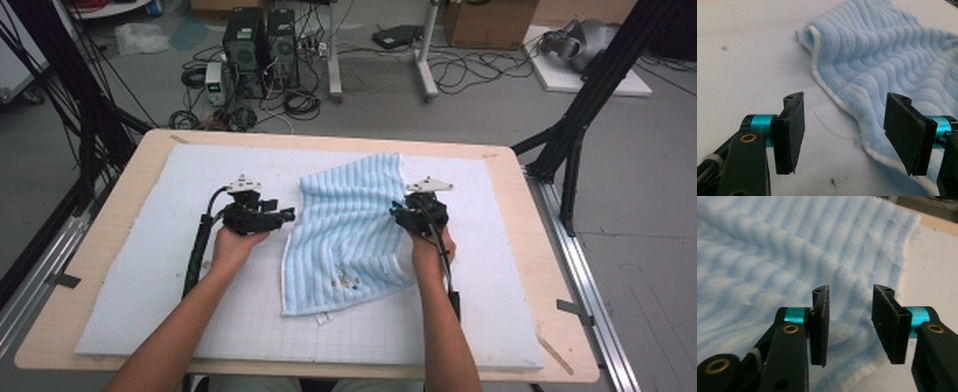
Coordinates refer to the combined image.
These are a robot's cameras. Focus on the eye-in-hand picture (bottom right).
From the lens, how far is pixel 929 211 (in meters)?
1.491

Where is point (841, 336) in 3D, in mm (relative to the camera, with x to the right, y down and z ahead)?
(10, 29, 124)

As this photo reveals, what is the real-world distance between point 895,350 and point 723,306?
5.00 inches

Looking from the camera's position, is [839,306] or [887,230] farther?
[887,230]

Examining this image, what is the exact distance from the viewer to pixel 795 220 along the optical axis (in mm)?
208

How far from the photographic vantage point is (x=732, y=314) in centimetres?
13.4

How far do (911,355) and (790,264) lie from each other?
5.17 inches

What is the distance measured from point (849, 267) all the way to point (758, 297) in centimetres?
9.1

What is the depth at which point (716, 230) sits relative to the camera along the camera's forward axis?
200 mm

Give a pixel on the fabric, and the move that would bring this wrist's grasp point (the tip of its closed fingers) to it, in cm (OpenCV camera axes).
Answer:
(848, 319), offset (0.3, 0.9, 1.4)

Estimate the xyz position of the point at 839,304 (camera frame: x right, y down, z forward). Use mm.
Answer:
(10, 9, 149)

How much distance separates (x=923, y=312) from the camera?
76mm

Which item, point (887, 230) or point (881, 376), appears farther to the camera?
point (887, 230)

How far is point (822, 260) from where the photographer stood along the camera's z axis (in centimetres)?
16.9

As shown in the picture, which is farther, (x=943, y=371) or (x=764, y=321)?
(x=764, y=321)

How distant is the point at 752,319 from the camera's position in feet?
0.431

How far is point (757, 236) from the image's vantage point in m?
0.184

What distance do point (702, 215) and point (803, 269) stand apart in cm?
13.9
